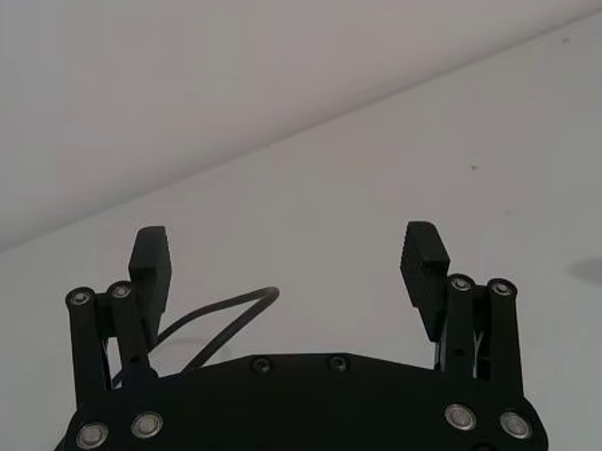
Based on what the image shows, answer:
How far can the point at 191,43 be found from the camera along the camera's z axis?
1.479 feet

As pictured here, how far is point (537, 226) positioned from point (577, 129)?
132 mm

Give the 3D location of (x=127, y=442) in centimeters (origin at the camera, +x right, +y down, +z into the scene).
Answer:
(-3.2, 4.0, 9.5)

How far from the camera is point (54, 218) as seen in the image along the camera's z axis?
0.493m

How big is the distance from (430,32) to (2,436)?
20.09 inches

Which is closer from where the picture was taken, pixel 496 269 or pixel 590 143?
pixel 496 269

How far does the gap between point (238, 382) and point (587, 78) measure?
51.4cm

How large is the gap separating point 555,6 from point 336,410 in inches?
24.62

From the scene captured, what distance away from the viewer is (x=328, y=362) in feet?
0.368

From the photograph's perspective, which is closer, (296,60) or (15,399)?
(15,399)

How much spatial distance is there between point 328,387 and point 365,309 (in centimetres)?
22.4

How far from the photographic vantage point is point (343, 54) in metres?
0.520

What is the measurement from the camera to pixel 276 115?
1.729 ft

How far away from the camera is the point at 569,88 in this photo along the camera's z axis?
19.46 inches

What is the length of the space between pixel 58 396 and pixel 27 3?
0.288m

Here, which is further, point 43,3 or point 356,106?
point 356,106

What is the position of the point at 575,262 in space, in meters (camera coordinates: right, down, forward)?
(0.164, 0.022, 0.324)

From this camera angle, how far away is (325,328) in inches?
12.70

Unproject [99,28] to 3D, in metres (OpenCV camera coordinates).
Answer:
(-0.163, -0.159, 0.414)

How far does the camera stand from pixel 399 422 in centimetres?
10.1

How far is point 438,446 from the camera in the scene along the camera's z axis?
97mm

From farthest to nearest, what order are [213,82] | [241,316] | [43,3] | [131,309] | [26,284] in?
1. [213,82]
2. [26,284]
3. [43,3]
4. [241,316]
5. [131,309]

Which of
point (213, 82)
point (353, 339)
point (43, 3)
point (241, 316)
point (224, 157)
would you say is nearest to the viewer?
point (353, 339)
